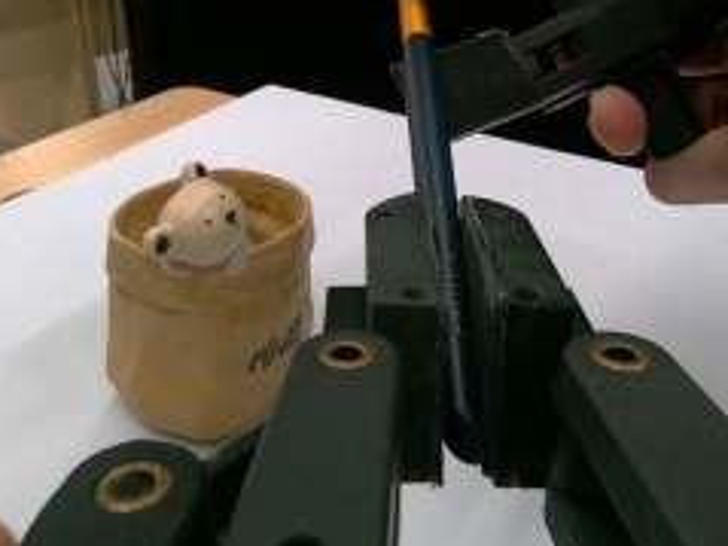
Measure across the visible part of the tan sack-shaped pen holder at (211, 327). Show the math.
Physical size ≈ 7.4 cm
Opposite edges: (111, 305), (312, 305)
Size in pixels = 312 − 111 = 201 px
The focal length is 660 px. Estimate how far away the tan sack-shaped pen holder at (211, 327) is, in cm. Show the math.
Depth = focal length × physical size / size in pixels = 660 × 7.4 / 201 = 24.3 cm
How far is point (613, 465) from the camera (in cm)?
6.3
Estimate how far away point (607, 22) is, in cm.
18.1
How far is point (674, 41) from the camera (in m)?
0.178
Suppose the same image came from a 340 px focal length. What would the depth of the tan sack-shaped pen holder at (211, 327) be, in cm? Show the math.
Depth = focal length × physical size / size in pixels = 340 × 7.4 / 201 = 12.5 cm
